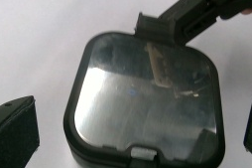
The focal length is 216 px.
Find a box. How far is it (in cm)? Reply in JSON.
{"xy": [147, 102], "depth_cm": 10.7}
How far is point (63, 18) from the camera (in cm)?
24.5
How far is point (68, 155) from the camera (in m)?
0.173
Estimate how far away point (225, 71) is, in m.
0.231
